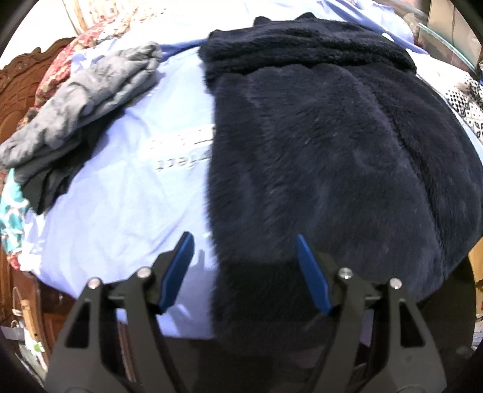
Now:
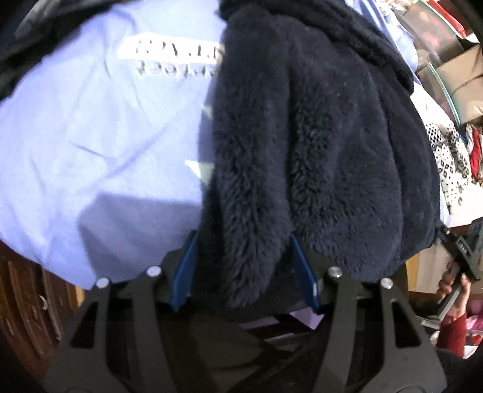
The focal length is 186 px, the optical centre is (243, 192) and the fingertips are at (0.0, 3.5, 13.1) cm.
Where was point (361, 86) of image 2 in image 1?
[348, 101]
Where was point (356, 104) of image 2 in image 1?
[336, 133]
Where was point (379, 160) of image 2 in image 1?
[384, 175]
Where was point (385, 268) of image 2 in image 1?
[422, 283]
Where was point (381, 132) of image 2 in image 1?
[383, 140]
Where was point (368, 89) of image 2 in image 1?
[357, 99]
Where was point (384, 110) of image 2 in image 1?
[385, 111]
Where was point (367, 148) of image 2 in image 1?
[367, 169]
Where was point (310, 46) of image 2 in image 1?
[284, 90]
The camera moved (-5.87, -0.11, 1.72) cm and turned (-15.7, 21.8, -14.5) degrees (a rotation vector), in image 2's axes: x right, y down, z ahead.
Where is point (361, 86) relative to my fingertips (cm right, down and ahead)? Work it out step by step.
Same point in image 1: (348, 101)
Lens distortion: too large to triangulate
Depth ≈ 17.3 cm
Right of the camera ≈ 14.9 cm
Down from the camera ≈ -13.5 cm
From the fingertips = (right, down, depth) - fingertips = (14.9, -13.5, 17.3) - (0.0, 3.5, 13.1) = (14.9, -17.0, 4.2) cm
Between the fingers? no
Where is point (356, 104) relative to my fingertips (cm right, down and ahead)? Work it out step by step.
Same point in image 1: (336, 133)
Lens distortion: too large to triangulate
Depth ≈ 15.4 cm
Right of the camera ≈ 11.8 cm
Down from the camera ≈ -9.2 cm
From the fingertips = (right, down, depth) - fingertips = (11.8, -9.2, 15.4) - (0.0, 3.5, 13.1) = (11.8, -12.7, 2.3) cm
Between the fingers? no
